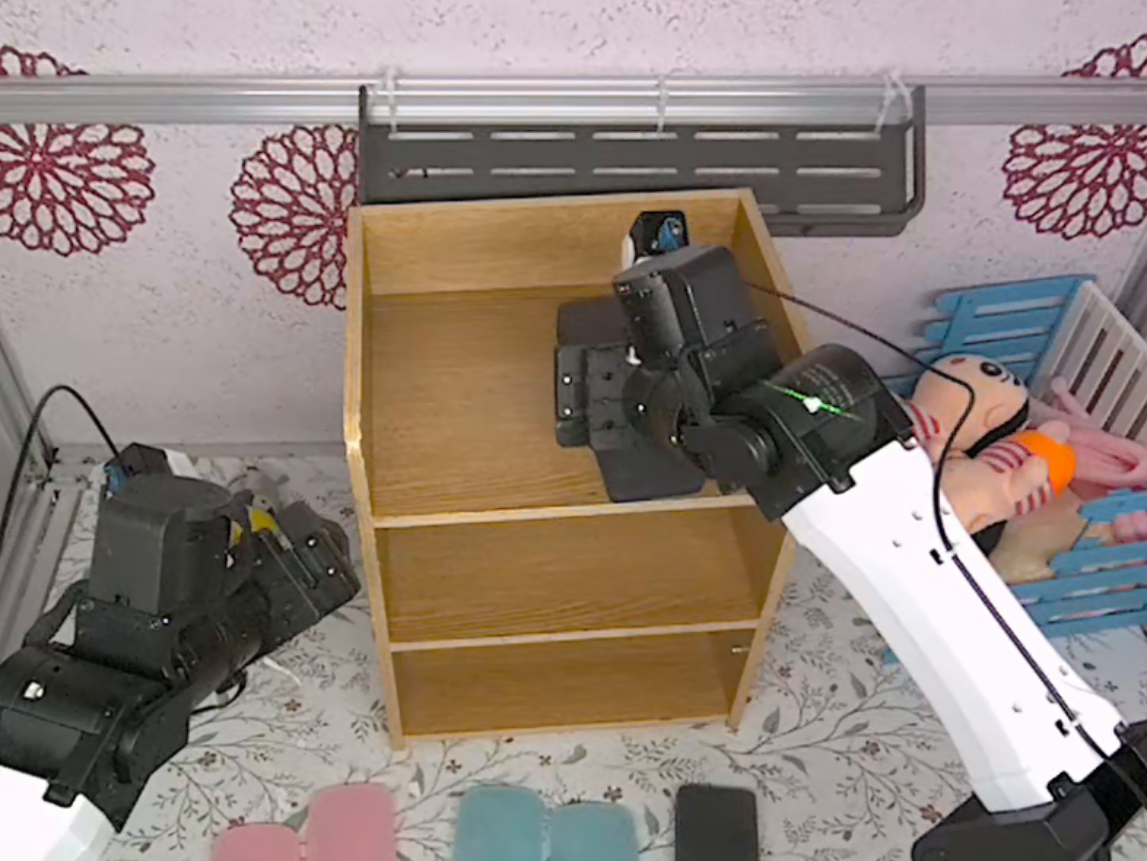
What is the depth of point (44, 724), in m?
0.480
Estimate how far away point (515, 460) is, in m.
0.789
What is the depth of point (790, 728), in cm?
101.5
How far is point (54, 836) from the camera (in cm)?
45.5
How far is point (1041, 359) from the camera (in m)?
1.182
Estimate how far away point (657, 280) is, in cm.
57.3
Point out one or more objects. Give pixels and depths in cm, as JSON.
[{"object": "pink plush toy", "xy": [1105, 461], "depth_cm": 104.7}]
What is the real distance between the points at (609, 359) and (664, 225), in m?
0.087
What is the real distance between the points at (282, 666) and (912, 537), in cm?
67.5
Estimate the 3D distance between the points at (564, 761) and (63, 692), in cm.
58.2
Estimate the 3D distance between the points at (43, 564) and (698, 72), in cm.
82.0
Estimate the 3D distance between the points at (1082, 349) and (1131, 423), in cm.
10.3
